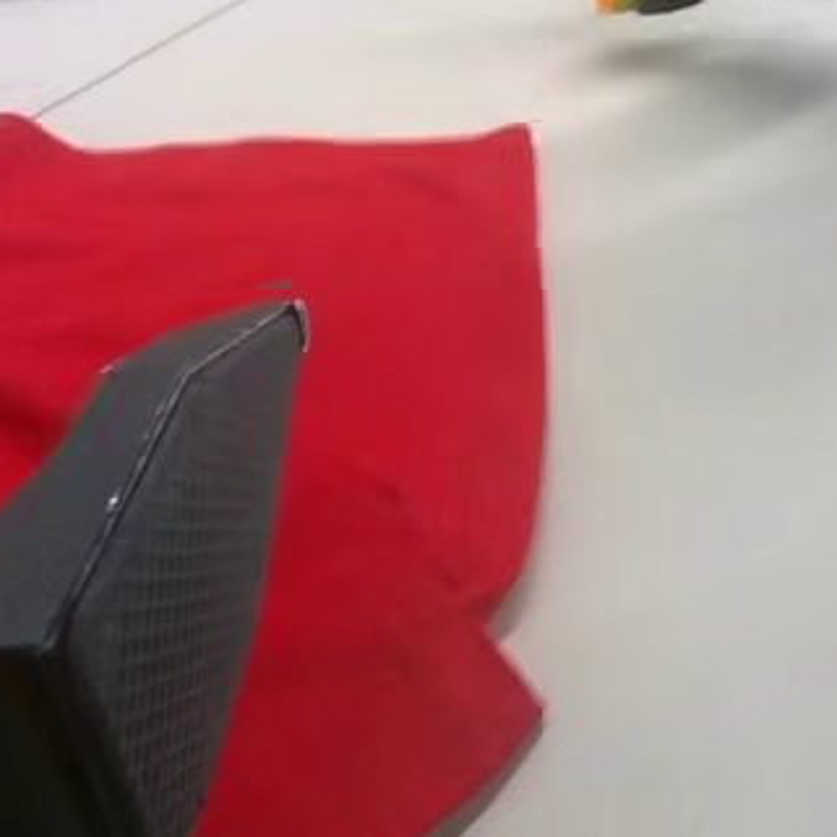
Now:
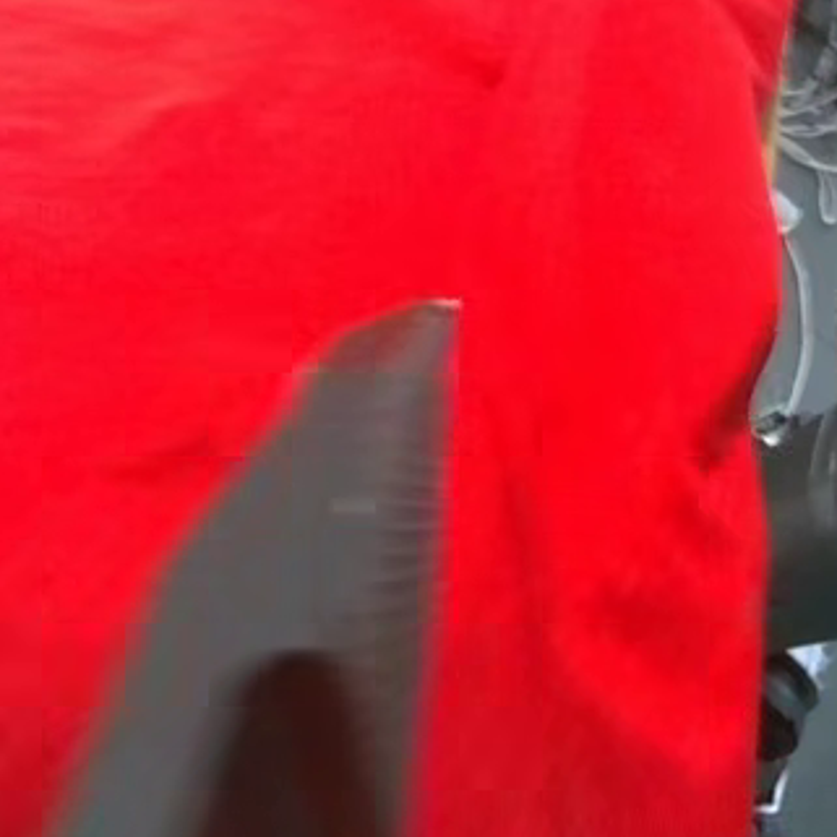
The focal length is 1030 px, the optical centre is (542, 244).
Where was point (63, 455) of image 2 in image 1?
out of view
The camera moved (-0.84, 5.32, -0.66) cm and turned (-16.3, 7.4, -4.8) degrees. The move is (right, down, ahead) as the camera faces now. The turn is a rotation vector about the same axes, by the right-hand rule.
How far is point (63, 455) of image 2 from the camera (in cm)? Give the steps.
In image 1: out of view, so can't triangulate
Depth: about 14.5 cm
